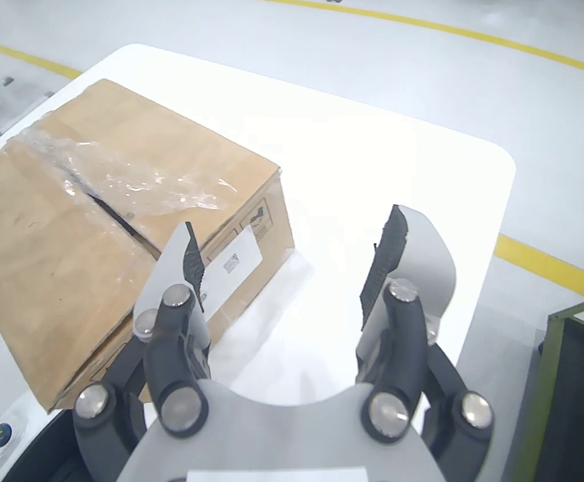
the point at <455, 262> z distance from camera = 356 millimetres
the point at <129, 7> depth estimate = 2302 millimetres
straight-line distance the point at <135, 208> to the point at <455, 262> = 378 millimetres
